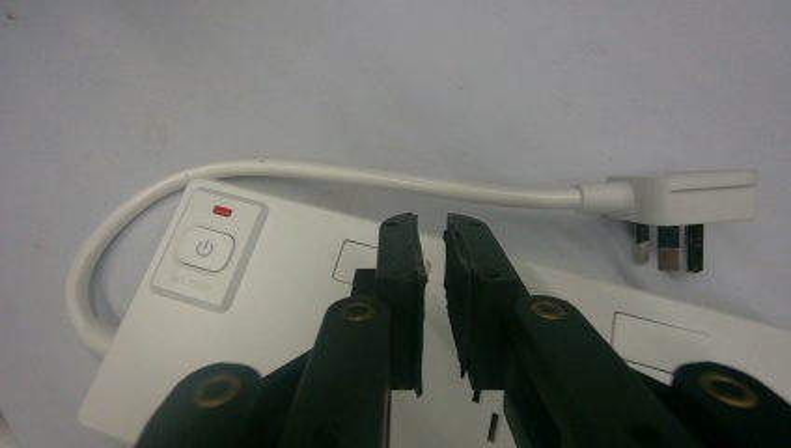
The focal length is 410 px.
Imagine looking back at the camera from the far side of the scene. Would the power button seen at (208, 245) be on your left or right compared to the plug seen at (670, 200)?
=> right
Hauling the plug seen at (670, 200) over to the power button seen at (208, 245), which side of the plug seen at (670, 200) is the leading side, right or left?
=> left
